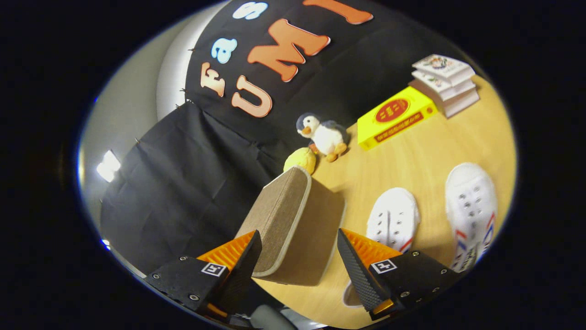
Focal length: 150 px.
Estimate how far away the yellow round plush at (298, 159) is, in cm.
63.6
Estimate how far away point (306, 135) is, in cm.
55.6
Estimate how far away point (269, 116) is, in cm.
89.7
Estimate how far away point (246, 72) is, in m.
0.64
